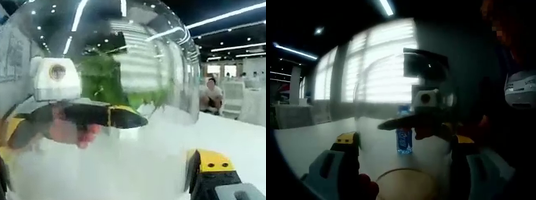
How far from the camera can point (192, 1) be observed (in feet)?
9.998

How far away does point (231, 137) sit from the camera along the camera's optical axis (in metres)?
0.604

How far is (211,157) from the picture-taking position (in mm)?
94

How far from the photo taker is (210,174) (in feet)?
0.253

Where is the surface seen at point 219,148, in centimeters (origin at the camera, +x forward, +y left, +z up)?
(50.7, -30.8, -17.9)

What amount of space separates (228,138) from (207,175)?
64.1cm

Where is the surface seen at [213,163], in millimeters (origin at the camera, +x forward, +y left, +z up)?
(87, -50, -40)

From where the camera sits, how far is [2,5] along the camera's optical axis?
241.9 centimetres

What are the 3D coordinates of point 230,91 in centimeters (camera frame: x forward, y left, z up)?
(242.9, -165.0, 7.2)

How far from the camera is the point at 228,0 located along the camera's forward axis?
2.714 metres

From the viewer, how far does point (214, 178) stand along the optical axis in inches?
2.89

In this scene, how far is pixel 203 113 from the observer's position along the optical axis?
1041mm

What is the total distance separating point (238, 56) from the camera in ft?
15.716

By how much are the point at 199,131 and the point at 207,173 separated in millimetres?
686
